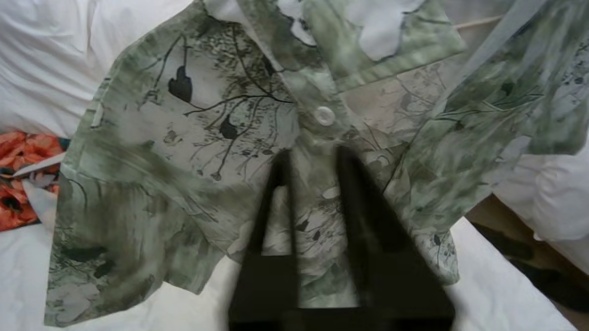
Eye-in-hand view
[request] Tell me which of the spot at (539, 224) and the spot at (44, 13) sits nearer to the lens.
[reply] spot at (44, 13)
[request] How distant is the spot at (13, 96) from the spot at (39, 180) in millimeters? Roughly is fine. Digits only.
[reply] 229
[request] In this picture, how far from the camera is the spot at (13, 96) in millimeters? Roughly is fine. Digits only.
[reply] 771
[request] Depth check: is the spot at (506, 235) in front of the spot at (117, 3) from the camera's point of view?
[reply] Nope.
[request] Let me know the depth of the spot at (7, 150). I need it in millimeters. Roughly is fine. Digits only.
[reply] 764
